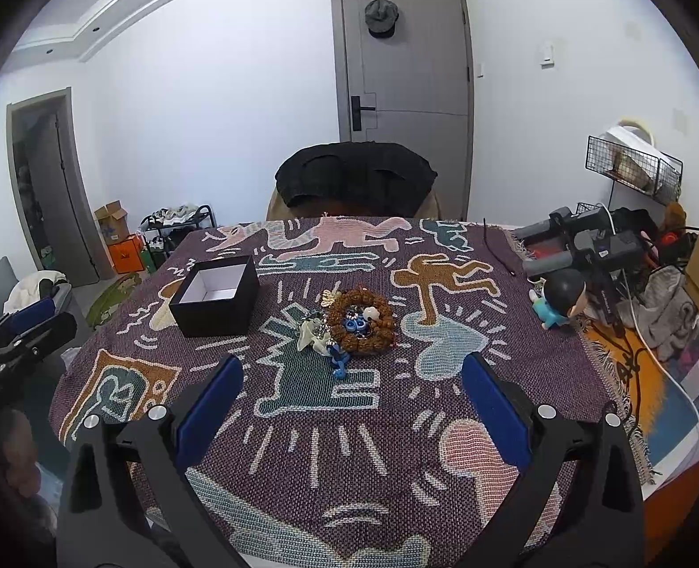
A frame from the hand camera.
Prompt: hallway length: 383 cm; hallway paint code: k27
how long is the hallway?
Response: the hallway is 383 cm long.

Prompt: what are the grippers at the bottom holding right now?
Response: nothing

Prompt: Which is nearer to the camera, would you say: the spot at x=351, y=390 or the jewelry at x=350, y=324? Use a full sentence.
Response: Between the spot at x=351, y=390 and the jewelry at x=350, y=324, the one that comes first in depth is the spot at x=351, y=390.

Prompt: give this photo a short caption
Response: trinkets on a patterned tablecloth

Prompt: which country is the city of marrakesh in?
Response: marrakesh is in morocco.

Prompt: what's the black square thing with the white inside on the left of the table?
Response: it's an open, empty box.

